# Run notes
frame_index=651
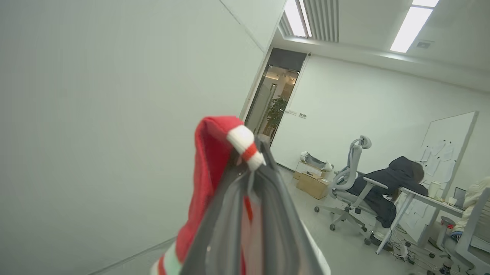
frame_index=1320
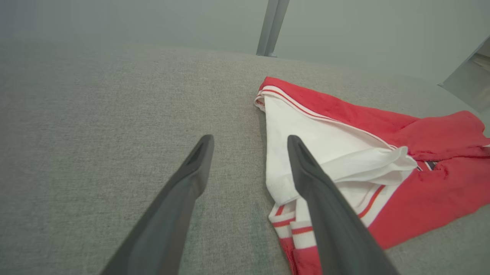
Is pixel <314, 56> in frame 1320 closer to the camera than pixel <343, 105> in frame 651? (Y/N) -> Y.
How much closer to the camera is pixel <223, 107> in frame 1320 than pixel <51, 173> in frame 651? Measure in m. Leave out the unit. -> 0.21
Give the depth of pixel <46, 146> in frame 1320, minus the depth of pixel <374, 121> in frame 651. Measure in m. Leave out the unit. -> -3.25
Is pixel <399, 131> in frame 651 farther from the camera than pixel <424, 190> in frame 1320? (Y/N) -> Y.
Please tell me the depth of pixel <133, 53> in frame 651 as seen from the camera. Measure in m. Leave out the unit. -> 0.49
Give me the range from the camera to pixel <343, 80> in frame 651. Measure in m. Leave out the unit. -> 3.65
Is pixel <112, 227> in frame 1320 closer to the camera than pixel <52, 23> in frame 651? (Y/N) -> Y.
